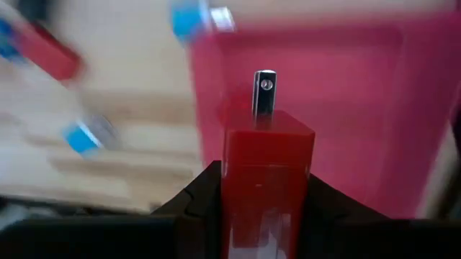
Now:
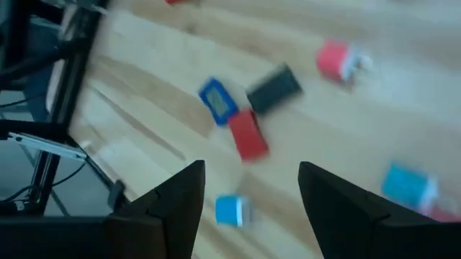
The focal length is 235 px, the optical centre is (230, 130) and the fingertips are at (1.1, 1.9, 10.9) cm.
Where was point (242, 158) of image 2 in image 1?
[61, 82]
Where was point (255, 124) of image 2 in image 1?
[45, 36]
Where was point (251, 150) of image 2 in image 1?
[63, 68]
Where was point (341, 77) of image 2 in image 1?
out of view
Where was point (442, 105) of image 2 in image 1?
out of view
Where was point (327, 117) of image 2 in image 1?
out of view
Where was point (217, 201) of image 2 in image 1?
[68, 137]
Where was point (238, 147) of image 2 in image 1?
[49, 72]
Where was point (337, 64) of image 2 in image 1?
out of view
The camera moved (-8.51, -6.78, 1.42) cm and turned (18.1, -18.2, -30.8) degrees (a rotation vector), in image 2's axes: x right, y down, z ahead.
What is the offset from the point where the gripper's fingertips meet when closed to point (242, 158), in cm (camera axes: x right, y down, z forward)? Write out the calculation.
Same point in image 1: (61, 82)
Lens distortion: small
Corrected for the turn = (61, 82) rotated by (-18.1, 18.2, 30.8) degrees = (179, 108)
Disparity in x = 179 − 242 = -63 px
Pixels from centre = 179 − 230 = -51 px
Depth = (focal length × move right − pixels from centre × move ahead) ÷ disparity = (235 × (-8.51) − (-51) × 1.42) ÷ (-63) = (-1999.85 − (-72.42)) ÷ (-63) = -1927.43 ÷ (-63) = 30.6 cm
Right of the camera = (x − centre x) × depth ÷ focal length = (242 − 230) × 30.6 ÷ 235 = 1.6 cm
Down from the camera = (y − centre y) × depth ÷ focal length = (158 − 130) × 30.6 ÷ 235 = 3.6 cm
Offset = (right, down, depth) − fingertips = (1.6, 3.6, 30.6) − (1.1, 1.9, 10.9) = (0.5, 1.7, 19.7) cm
Is that point where the fingertips would close? no
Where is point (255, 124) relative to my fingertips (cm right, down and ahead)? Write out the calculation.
Same point in image 1: (45, 36)
Lens distortion: small
Corrected for the turn = (45, 36) rotated by (-18.1, 18.2, 30.8) degrees = (191, 74)
Disparity in x = 191 − 255 = -64 px
Pixels from centre = 191 − 230 = -39 px
Depth = (focal length × move right − pixels from centre × move ahead) ÷ disparity = (235 × (-8.51) − (-39) × 1.42) ÷ (-64) = (-1999.85 − (-55.38)) ÷ (-64) = -1944.47 ÷ (-64) = 30.4 cm
Right of the camera = (x − centre x) × depth ÷ focal length = (255 − 230) × 30.4 ÷ 235 = 3.2 cm
Down from the camera = (y − centre y) × depth ÷ focal length = (124 − 130) × 30.4 ÷ 235 = -0.8 cm
Offset = (right, down, depth) − fingertips = (3.2, -0.8, 30.4) − (1.1, 1.9, 10.9) = (2.1, -2.7, 19.5) cm
Is that point where the fingertips would close? no
